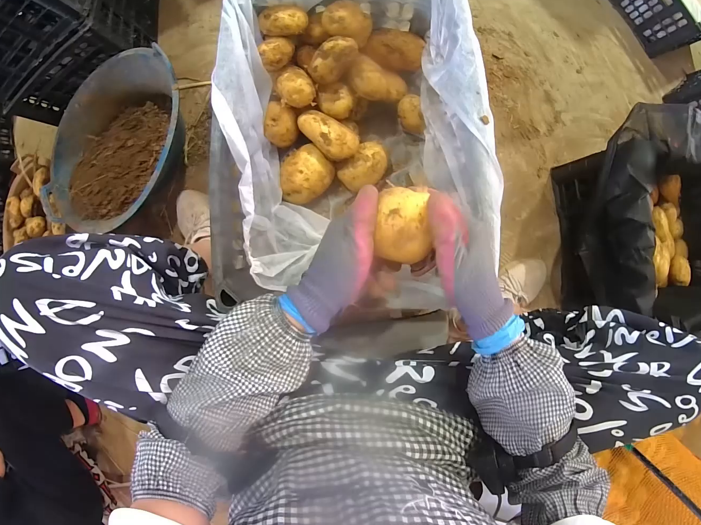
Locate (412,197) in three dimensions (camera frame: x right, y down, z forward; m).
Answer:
(0.054, -0.058, 0.283)

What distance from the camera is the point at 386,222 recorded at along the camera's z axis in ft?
0.95

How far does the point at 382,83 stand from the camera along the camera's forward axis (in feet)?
1.60

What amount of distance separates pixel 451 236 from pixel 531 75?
635mm

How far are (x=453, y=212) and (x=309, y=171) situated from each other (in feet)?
1.09

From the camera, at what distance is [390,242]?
294 mm

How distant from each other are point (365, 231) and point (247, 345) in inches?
5.66

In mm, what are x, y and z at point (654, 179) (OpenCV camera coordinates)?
(477, -146, 340)

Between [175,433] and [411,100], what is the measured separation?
0.59 meters

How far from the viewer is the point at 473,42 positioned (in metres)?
0.34

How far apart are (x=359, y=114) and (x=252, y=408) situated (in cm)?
51.7

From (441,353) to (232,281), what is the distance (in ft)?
0.98

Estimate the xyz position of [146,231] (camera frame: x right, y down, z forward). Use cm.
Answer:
(-47.5, -7.9, 65.2)

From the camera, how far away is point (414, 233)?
0.29 m

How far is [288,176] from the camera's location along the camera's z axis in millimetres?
559

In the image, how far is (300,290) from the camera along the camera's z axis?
28.8cm

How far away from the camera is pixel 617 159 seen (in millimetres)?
384

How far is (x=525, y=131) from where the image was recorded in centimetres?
61.3
